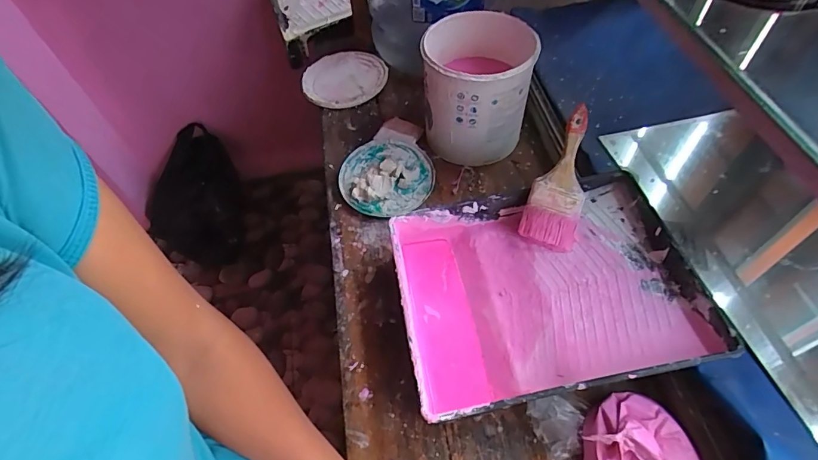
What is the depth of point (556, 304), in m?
0.530
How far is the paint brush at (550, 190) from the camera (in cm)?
60.8
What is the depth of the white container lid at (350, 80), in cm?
92.3
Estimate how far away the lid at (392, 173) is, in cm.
74.0
